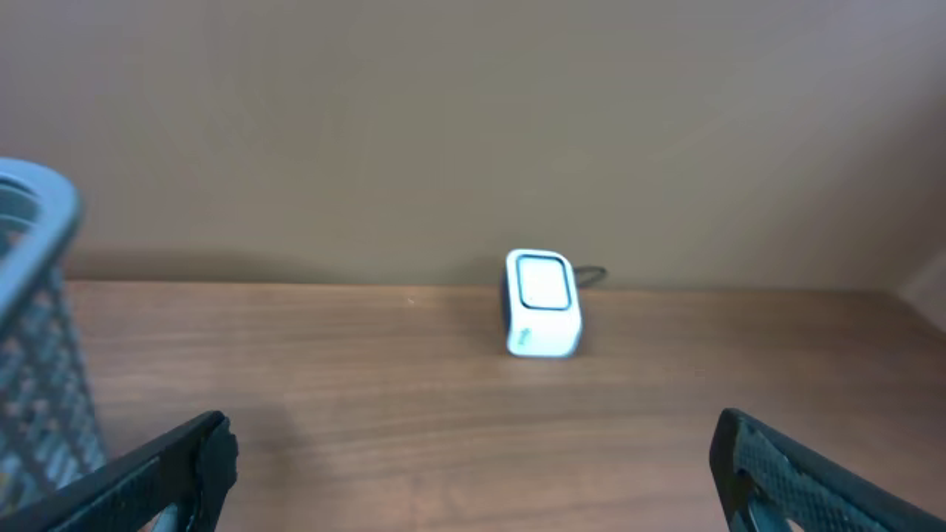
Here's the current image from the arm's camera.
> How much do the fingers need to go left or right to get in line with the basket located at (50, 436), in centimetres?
25.4 cm left
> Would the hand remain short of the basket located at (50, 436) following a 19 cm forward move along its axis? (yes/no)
no
